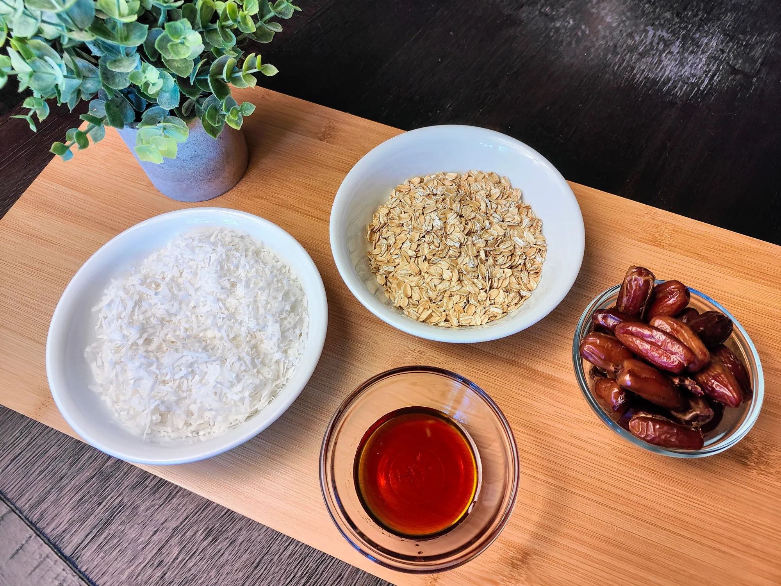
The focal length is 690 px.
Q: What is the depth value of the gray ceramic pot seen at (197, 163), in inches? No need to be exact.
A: 16 inches.
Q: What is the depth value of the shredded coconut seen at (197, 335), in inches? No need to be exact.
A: 14 inches.
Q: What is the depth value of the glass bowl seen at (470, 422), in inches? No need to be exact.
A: 14 inches.
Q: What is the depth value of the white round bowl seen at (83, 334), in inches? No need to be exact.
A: 15 inches.
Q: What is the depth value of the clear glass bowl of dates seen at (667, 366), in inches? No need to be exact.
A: 13 inches.
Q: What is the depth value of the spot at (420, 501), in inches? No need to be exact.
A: 13 inches.
